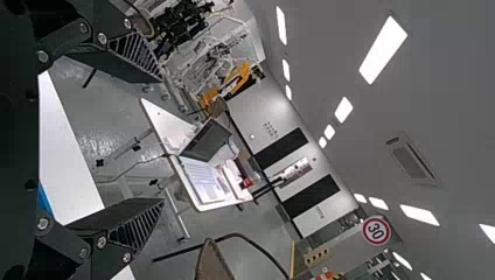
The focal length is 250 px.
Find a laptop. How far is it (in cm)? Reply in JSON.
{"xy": [210, 139], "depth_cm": 128.6}
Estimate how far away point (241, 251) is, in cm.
363.5
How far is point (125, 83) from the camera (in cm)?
301.7
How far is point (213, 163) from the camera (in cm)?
154.0
